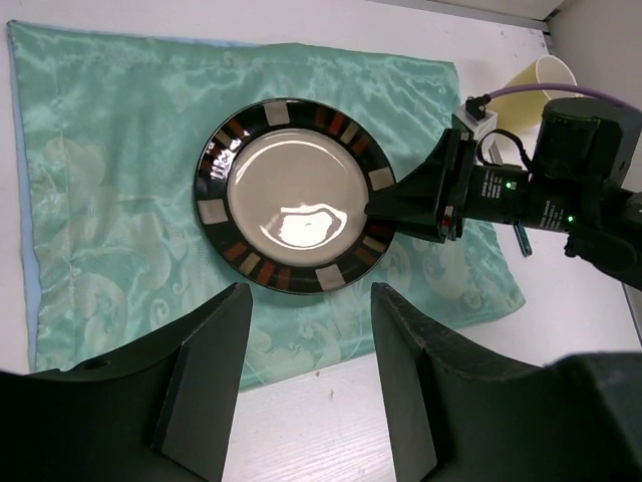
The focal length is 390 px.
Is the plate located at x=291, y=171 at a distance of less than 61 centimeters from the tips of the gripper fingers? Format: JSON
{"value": true}
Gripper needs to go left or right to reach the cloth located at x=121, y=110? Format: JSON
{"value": "left"}
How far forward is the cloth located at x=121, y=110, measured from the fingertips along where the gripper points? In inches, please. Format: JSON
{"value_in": 10.7}
